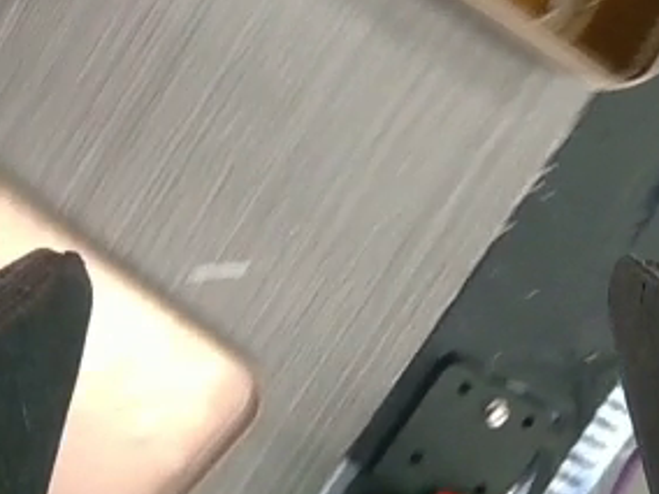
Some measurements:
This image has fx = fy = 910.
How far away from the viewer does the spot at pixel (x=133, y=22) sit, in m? about 0.347 m
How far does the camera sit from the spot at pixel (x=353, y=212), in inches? about 15.6 in
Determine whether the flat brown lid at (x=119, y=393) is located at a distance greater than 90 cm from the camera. no
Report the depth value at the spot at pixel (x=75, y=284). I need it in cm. about 14.5 cm
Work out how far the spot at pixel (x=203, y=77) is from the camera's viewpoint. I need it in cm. about 36.0 cm
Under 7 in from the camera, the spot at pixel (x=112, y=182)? no
